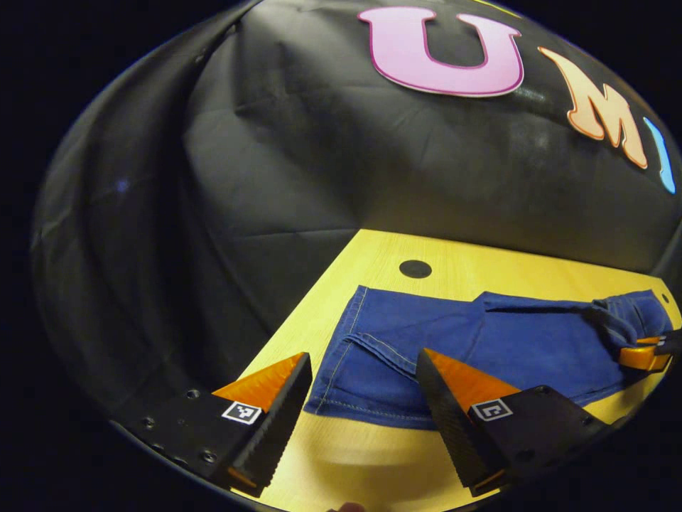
the surface at 263,140 or the surface at 509,326 nearer to camera surface at 509,326
Tell me the distance from the viewpoint to the surface at 348,359. (in centimeters) Number only. 20.7
am i right that the cuffs located at 354,355 is further from camera than the surface at 409,135
Yes or no? no
In this picture, how far from the camera is the surface at 491,286 in centimeters? Number only. 30.6
Tell me which of the surface at 334,306 and the surface at 224,270 is more distant from the lens. surface at 224,270
